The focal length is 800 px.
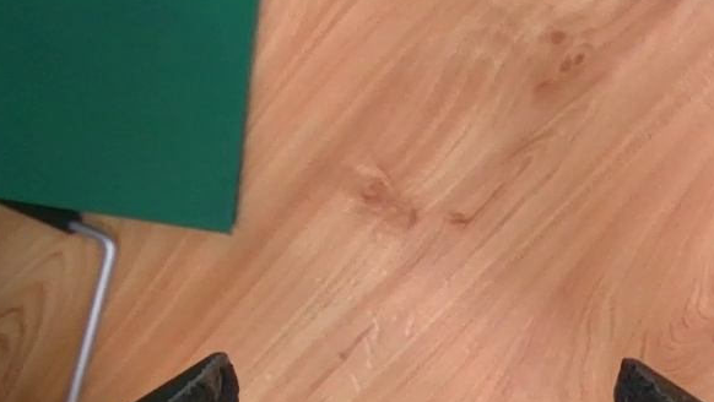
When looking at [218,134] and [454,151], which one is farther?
[218,134]

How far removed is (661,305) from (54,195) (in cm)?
25.1

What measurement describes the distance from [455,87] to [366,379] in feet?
0.414

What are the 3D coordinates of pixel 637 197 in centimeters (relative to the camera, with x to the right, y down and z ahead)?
(10.6, -0.1, 29.5)

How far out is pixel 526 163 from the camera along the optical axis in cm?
30.7

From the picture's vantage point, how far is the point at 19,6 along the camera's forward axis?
338mm

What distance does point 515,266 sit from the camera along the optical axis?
311mm

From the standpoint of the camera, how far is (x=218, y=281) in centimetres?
35.1

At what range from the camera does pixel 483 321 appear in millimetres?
316

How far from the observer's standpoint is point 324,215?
0.334m

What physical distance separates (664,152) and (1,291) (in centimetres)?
30.3

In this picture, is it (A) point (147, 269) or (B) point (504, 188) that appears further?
(A) point (147, 269)

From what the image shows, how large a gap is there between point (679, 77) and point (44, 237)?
11.09 inches

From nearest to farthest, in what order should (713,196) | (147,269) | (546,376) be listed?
(713,196) → (546,376) → (147,269)

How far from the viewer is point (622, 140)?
29.5 cm

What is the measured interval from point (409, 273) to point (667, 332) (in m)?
0.105

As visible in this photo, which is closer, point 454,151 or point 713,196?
point 713,196

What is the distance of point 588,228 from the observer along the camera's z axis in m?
0.301

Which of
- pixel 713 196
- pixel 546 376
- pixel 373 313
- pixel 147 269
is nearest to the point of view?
pixel 713 196

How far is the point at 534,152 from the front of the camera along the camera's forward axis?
0.306 meters

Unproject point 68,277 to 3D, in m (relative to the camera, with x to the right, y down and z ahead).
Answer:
(-0.131, 0.036, 0.375)

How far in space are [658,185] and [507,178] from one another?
5.7 centimetres

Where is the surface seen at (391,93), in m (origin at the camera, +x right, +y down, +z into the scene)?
(0.015, -0.042, 0.322)
